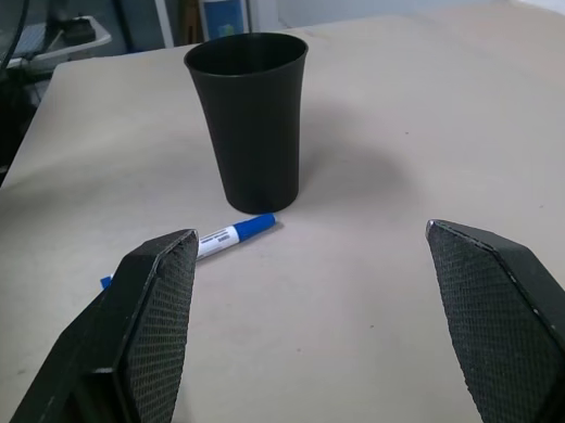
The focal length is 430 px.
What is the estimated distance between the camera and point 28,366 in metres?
0.23

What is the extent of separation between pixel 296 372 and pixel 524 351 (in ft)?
0.55

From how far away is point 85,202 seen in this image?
359mm

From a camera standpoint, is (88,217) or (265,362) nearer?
(265,362)

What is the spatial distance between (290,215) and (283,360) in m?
0.13

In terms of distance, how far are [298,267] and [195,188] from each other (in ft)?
0.43

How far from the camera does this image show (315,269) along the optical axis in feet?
0.91

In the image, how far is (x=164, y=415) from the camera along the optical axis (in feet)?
0.24

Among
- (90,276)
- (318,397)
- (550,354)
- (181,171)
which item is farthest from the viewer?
(181,171)

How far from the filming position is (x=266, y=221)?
0.31 m

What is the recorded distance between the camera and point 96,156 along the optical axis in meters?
0.42

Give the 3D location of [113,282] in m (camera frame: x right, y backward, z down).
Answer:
(-0.028, -0.071, 0.012)

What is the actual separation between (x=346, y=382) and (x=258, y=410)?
45 mm

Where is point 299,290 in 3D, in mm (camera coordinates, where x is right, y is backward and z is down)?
(10, -265, 49)

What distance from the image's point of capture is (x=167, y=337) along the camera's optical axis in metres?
0.08

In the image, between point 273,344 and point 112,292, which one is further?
point 273,344

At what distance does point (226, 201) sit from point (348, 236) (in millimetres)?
104

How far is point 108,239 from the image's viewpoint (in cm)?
31.7

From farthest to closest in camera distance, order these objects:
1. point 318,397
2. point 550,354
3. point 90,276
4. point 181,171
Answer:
1. point 181,171
2. point 90,276
3. point 318,397
4. point 550,354

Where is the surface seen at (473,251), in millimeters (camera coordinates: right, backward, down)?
(36, -82, 8)

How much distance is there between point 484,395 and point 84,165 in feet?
1.35

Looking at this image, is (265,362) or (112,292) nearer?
(112,292)

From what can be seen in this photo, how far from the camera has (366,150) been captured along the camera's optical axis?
38.9 cm
